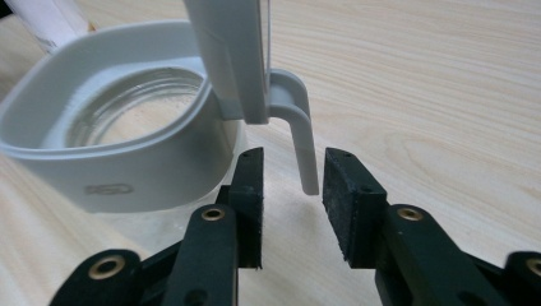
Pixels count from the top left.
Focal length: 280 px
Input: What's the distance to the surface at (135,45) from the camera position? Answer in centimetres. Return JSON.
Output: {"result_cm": 12.4}
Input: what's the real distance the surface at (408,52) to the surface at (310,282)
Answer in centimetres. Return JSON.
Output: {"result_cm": 22.2}
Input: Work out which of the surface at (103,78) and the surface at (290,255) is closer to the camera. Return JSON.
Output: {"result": "surface at (103,78)"}
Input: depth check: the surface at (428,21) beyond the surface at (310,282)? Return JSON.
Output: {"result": true}
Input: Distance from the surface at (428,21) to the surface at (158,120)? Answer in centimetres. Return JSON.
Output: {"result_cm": 28.4}
